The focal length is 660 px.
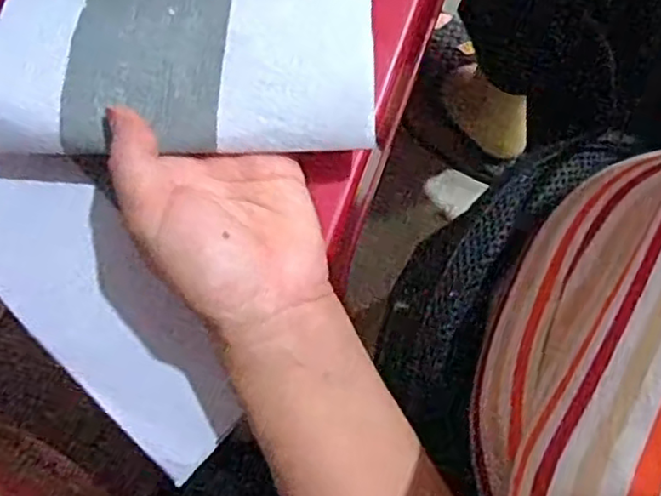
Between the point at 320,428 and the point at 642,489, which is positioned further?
the point at 320,428

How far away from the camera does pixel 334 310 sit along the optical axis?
28.9 cm

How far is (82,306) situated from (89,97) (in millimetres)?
99

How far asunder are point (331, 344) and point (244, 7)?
0.165 meters

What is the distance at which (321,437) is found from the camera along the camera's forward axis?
0.267 meters

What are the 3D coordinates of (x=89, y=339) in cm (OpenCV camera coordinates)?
(-11.3, 4.2, 32.0)

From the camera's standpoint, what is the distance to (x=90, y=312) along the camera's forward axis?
322mm

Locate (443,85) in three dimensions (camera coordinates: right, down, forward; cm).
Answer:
(13.7, -19.7, 77.7)

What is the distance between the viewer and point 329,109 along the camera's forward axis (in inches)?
11.75

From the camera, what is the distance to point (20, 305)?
0.321m

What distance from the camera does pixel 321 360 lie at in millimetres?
278

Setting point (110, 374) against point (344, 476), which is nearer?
point (344, 476)

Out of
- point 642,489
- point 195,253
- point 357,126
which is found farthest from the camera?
point 357,126

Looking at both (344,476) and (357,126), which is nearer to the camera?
(344,476)

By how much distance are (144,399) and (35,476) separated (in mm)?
498

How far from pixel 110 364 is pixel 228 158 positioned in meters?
0.111

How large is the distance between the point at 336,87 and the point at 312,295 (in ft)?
0.315

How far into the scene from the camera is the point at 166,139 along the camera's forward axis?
29.9cm

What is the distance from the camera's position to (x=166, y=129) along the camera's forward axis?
29.9 cm

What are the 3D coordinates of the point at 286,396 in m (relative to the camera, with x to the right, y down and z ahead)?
(-0.017, 0.059, 0.269)

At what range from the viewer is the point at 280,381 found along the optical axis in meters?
0.269

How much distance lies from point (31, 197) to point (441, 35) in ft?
2.040

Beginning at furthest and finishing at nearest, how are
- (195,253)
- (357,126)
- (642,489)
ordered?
(357,126)
(195,253)
(642,489)
